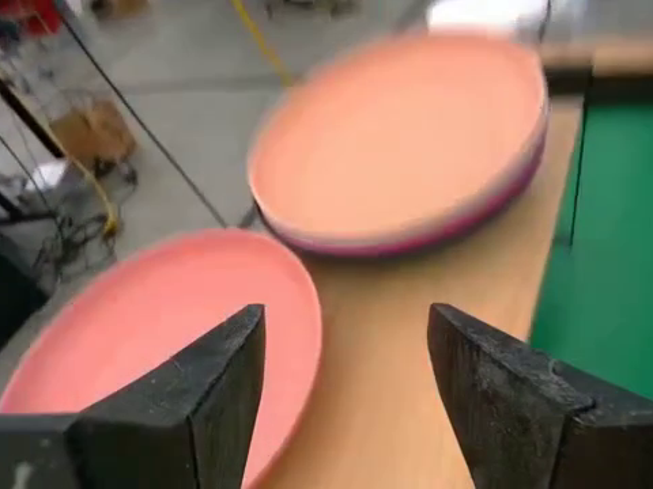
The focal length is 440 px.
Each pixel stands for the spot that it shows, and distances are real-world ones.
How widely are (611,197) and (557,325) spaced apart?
160 mm

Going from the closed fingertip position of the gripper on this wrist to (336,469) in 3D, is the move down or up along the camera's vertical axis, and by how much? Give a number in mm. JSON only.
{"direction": "down", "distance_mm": 77}

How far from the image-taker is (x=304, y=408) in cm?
20.7

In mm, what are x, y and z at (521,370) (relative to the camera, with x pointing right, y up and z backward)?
(31, -20, -70)

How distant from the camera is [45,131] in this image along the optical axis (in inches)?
108.93

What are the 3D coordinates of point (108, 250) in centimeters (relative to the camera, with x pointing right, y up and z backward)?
(-111.0, -3.1, -220.2)

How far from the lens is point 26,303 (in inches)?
76.78

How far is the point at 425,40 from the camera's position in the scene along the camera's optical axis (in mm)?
319

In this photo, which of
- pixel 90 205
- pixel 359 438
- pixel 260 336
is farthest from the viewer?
pixel 90 205

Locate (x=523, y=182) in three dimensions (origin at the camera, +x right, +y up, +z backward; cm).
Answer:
(10.1, 3.2, -22.9)

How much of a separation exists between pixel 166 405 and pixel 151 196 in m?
2.58

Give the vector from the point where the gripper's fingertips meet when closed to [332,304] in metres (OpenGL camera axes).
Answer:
(-0.004, -0.015, -0.147)

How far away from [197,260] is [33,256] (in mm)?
2507

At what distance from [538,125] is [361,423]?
173 millimetres

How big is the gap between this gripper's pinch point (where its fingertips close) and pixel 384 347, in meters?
0.12

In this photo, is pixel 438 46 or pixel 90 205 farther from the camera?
pixel 90 205

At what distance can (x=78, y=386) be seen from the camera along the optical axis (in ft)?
0.91

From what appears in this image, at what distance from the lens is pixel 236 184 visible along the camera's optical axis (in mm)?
2231

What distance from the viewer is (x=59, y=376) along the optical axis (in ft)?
0.91

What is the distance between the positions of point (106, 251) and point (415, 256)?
2.27m

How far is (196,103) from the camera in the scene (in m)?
3.08

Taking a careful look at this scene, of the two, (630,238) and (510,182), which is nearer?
(510,182)

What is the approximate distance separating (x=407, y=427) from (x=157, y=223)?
2.23 m

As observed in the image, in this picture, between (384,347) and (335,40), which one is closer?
(384,347)

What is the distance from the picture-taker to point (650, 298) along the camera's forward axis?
0.36m

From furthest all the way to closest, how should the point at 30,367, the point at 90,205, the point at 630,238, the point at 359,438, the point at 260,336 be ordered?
the point at 90,205
the point at 630,238
the point at 30,367
the point at 359,438
the point at 260,336

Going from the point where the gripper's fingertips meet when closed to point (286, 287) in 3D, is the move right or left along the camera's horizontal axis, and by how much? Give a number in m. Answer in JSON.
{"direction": "left", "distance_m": 0.032}
